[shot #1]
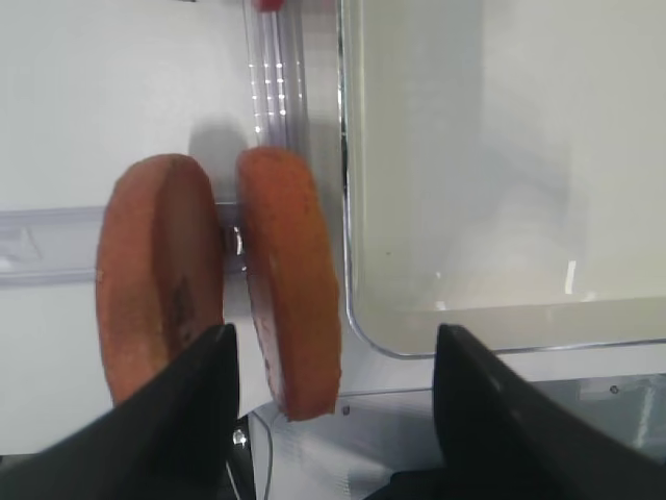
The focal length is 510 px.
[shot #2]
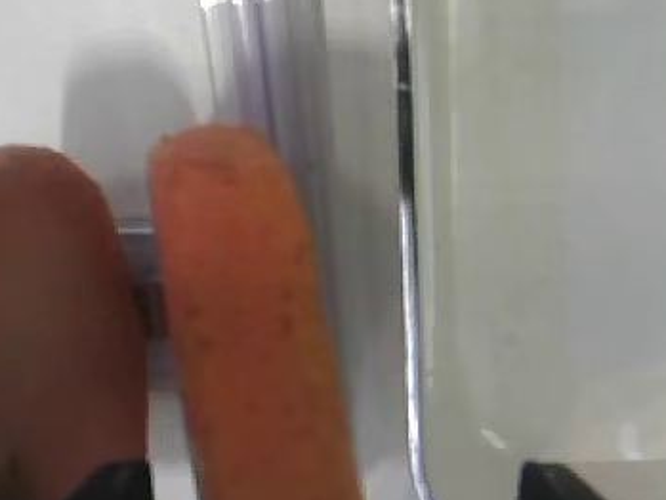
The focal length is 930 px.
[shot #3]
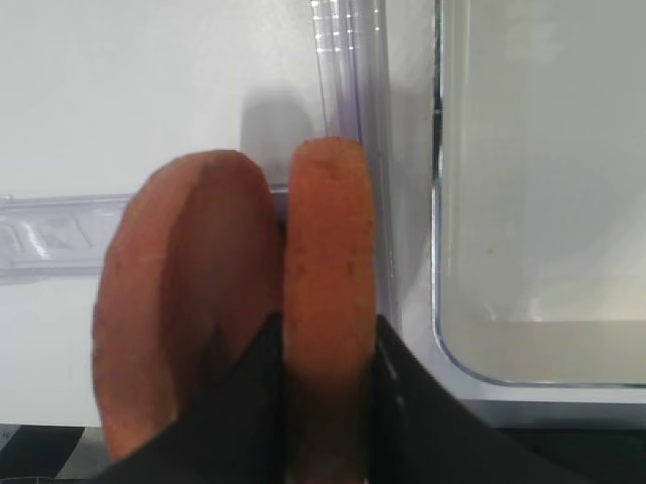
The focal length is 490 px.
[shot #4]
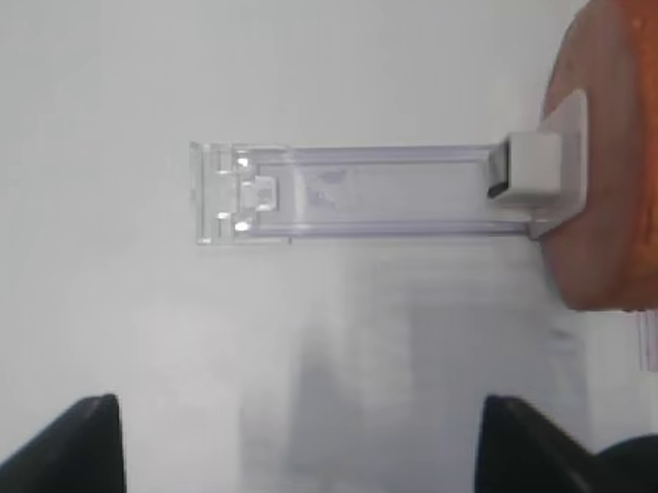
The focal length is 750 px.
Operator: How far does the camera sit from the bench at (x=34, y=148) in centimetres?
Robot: Approx. 28.5 cm.
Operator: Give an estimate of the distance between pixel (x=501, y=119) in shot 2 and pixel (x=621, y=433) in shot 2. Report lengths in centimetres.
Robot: Approx. 7.7 cm.
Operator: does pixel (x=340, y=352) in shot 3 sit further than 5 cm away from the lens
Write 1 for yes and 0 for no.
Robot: 1
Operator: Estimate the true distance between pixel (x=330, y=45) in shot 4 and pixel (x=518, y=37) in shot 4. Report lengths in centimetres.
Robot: Approx. 7.1 cm.
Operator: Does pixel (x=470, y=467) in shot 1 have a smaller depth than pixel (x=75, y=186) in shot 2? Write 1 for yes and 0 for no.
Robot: 1
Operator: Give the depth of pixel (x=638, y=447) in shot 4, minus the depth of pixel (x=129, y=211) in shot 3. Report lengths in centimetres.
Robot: 16.8 cm.
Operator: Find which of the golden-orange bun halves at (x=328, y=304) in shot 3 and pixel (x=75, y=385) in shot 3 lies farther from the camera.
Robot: Pixel (x=75, y=385) in shot 3.
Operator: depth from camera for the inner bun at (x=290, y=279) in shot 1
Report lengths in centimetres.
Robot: Approx. 13.5 cm.
